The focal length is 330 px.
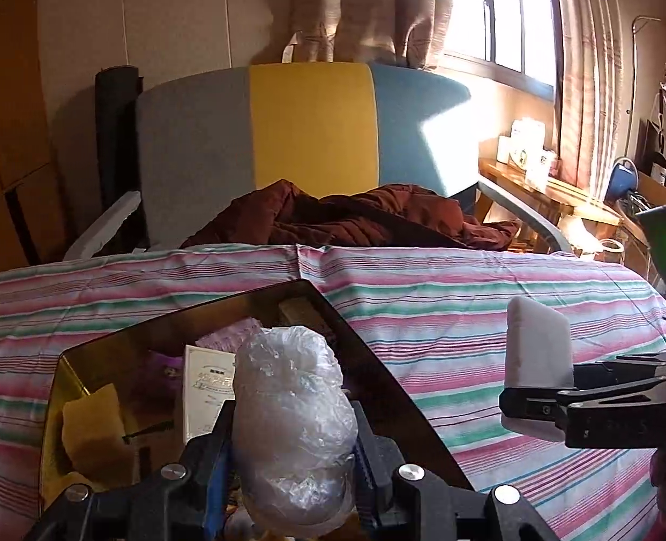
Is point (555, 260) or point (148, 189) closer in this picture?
point (555, 260)

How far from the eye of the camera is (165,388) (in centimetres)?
25.1

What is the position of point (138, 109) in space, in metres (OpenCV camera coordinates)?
(-0.599, -0.557, 0.848)

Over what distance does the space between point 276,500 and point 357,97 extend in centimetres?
105.9

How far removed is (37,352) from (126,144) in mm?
884

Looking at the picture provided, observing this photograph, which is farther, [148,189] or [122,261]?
[148,189]

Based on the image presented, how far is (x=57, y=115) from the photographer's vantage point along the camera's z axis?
2.969 feet

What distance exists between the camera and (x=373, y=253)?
514 mm

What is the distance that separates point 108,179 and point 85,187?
318 mm

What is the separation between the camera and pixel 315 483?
80mm

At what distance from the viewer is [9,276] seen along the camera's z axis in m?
0.46

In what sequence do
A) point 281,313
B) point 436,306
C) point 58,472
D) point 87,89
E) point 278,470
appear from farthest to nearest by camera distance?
1. point 87,89
2. point 436,306
3. point 281,313
4. point 58,472
5. point 278,470

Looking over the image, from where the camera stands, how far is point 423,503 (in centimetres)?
5.9

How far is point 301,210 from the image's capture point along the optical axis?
2.190ft

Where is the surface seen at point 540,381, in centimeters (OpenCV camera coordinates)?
(15.0, 7.0, 19.0)

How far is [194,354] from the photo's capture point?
0.755ft

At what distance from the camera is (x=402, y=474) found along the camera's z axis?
7.0 centimetres

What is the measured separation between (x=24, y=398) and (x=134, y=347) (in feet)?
0.57

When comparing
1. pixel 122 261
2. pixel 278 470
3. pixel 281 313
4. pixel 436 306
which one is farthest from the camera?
pixel 122 261

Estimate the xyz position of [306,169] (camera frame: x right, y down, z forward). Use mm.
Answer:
(-75, -311, 976)

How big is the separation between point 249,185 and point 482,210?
1048mm

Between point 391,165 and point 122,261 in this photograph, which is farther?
point 391,165

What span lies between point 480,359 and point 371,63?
3.335ft
